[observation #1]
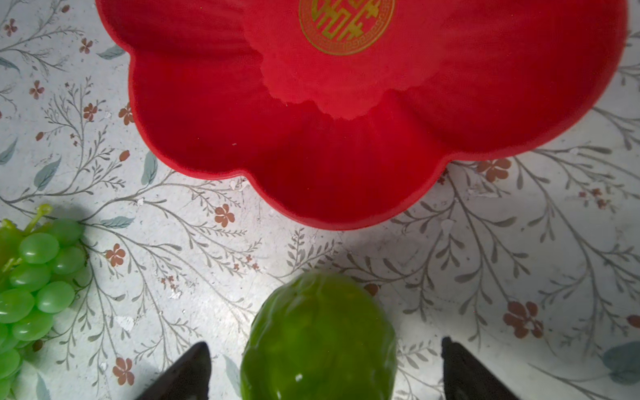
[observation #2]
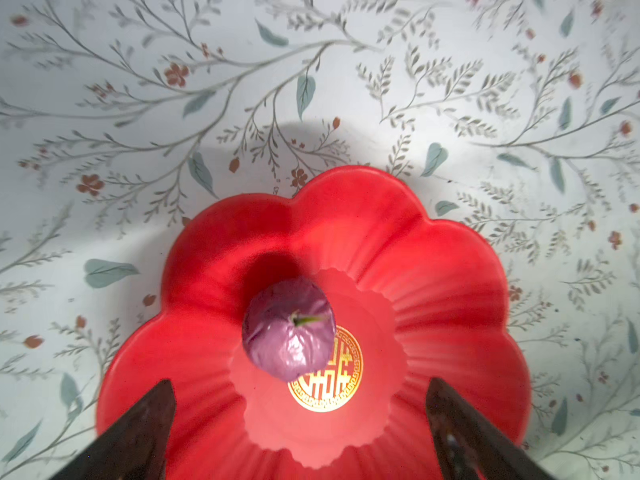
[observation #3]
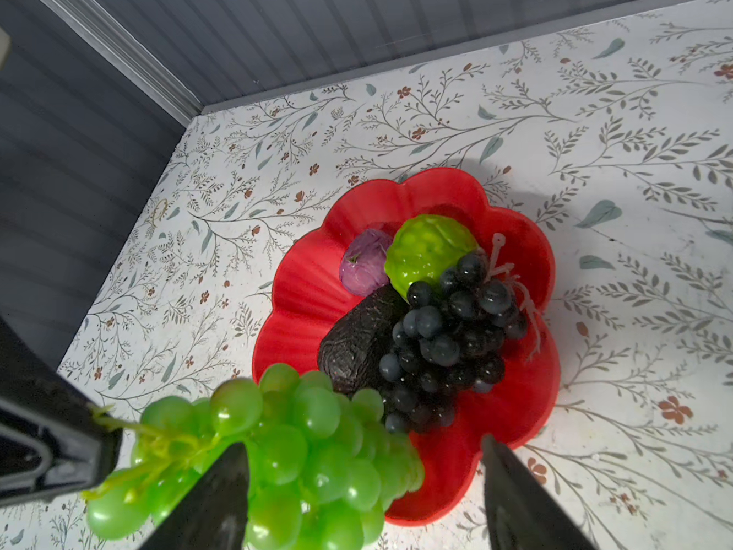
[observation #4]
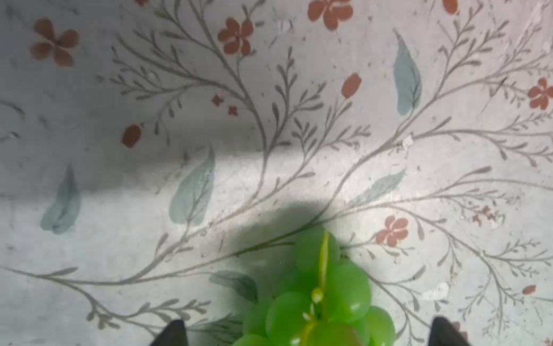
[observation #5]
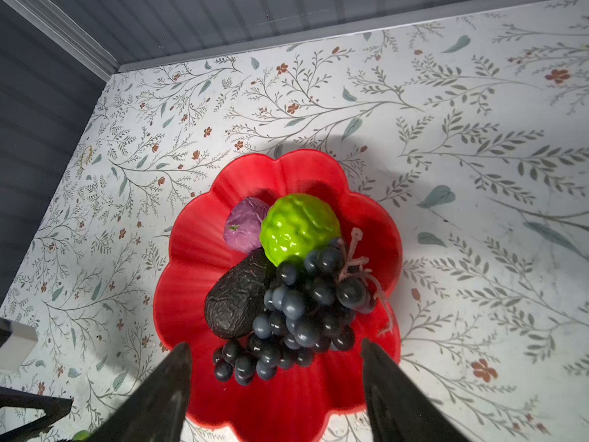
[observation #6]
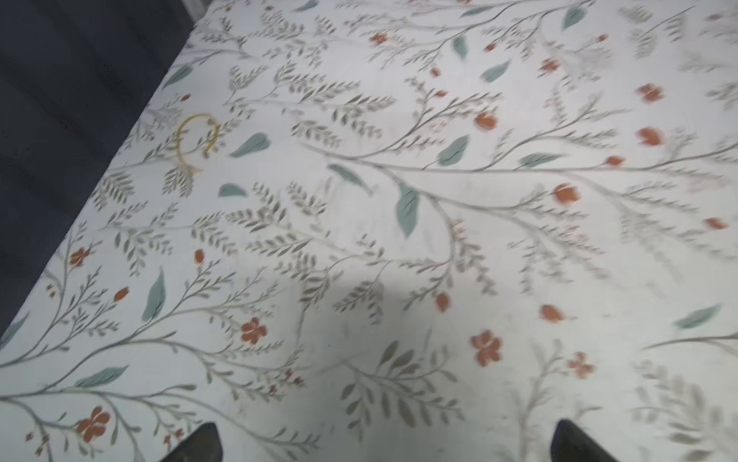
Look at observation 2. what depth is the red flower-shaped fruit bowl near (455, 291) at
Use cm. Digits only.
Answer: 19.9
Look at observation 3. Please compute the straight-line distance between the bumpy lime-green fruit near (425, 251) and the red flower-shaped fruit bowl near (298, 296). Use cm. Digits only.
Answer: 15.1
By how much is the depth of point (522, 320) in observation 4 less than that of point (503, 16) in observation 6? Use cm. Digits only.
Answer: 9.9
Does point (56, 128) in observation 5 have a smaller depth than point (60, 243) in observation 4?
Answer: No.
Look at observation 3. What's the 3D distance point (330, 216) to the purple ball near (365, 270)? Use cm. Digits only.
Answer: 7.7
